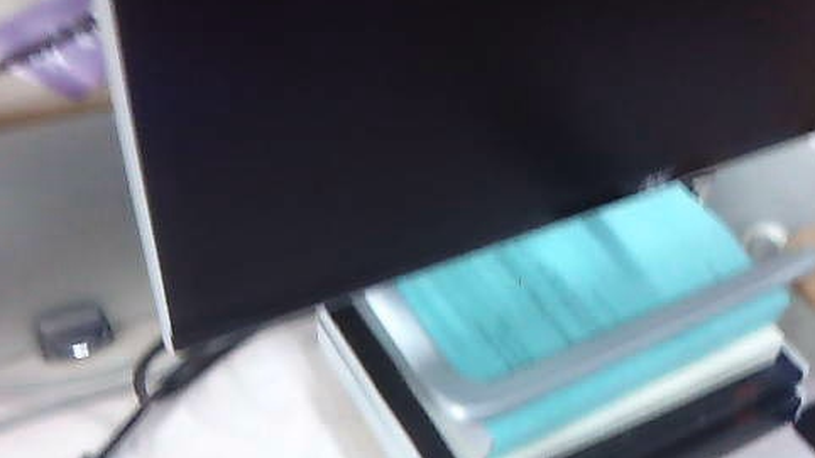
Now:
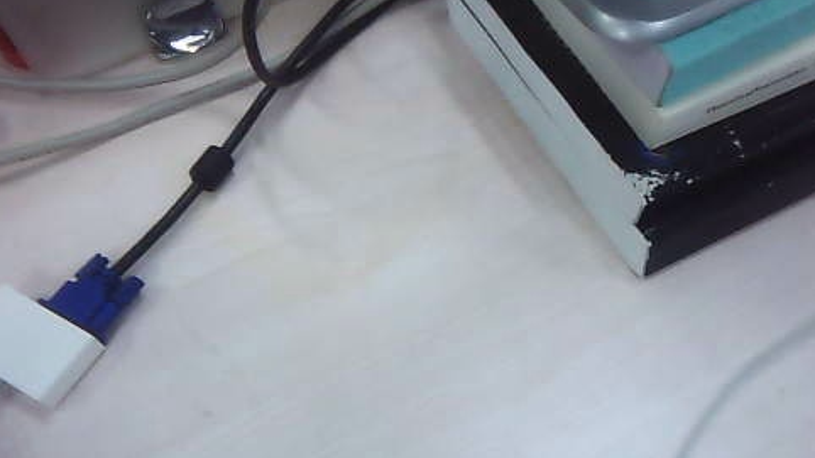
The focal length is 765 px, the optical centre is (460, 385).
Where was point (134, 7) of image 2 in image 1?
[24, 317]
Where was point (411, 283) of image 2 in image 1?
out of view
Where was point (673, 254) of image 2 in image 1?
out of view
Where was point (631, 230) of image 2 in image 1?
out of view
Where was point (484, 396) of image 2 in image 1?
out of view
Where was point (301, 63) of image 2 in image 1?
[181, 373]
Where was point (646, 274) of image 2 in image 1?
out of view
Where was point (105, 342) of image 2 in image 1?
out of view
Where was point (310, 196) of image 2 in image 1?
out of view
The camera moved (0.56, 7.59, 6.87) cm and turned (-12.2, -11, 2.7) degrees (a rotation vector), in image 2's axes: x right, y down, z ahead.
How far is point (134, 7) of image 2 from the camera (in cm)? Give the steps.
In image 1: (24, 317)
Lens distortion: small
Without the rotation = (24, 317) rotated by (12.2, 11, -2.7) degrees = (183, 177)
Disparity in y = 177 − 7 = 170 px
Pixels from centre = 177 − 385 = -208 px
Depth = (focal length × move down − pixels from centre × move ahead) / disparity = (765 × 7.59 − (-208) × 6.87) / 170 = (5806.35 − (-1428.96)) / 170 = 7235.31 / 170 = 42.6 cm
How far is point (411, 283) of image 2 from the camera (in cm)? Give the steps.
In image 1: out of view, so can't triangulate
Depth by eye ≈ 39.2 cm
